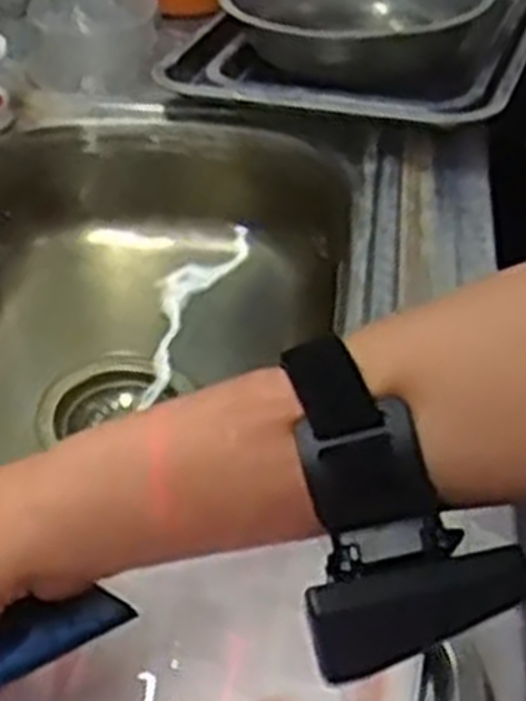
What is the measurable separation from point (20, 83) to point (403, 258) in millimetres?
371

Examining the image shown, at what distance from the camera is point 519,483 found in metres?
0.353

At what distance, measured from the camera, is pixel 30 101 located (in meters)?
0.883

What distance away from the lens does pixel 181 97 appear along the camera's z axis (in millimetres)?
835

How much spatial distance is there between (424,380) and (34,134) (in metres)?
0.554

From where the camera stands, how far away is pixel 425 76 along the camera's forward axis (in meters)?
0.819

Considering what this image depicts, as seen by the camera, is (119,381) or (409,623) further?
(119,381)

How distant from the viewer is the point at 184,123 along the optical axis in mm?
848

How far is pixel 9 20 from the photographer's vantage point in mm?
932

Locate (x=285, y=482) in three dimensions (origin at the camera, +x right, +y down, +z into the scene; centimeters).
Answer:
(0.7, 4.1, 36.0)

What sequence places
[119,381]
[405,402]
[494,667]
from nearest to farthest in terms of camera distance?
1. [405,402]
2. [494,667]
3. [119,381]

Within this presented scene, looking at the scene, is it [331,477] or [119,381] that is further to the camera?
[119,381]

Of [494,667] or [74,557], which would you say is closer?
[74,557]

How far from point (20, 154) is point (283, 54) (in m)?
0.208

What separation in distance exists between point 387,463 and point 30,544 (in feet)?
0.385

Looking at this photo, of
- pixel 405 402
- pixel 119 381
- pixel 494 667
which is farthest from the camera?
pixel 119 381

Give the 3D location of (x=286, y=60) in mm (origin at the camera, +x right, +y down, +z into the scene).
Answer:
(17, -211, 822)

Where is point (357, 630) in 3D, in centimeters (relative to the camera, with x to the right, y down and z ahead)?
(3.0, 8.7, 36.3)

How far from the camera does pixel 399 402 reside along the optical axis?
1.149 feet

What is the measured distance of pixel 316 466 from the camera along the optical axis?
1.157 ft

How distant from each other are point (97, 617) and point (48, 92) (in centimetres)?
57.4

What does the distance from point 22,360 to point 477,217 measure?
32.9 cm

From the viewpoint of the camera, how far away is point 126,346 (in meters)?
0.785
